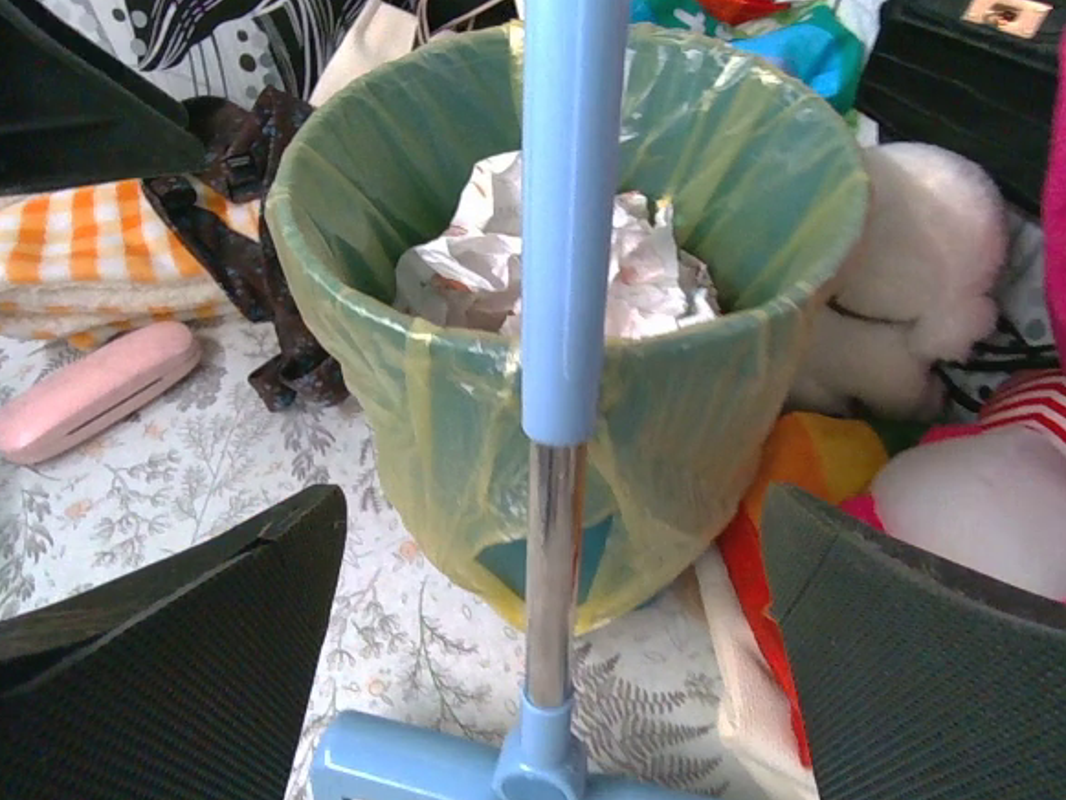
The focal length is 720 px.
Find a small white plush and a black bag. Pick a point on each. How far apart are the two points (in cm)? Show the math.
Small white plush: at (909, 307), depth ≈ 43.3 cm
Black bag: at (962, 68), depth ≈ 41.0 cm
Gap across the image ≈ 13.8 cm
Depth gap = 43.3 − 41.0 = 2.3 cm
Total distance = √(gap across the image² + depth gap²) = √(13.8² + 2.3²) = 14.0 cm
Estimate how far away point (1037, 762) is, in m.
0.06
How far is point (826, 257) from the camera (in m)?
0.25
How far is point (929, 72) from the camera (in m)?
0.43
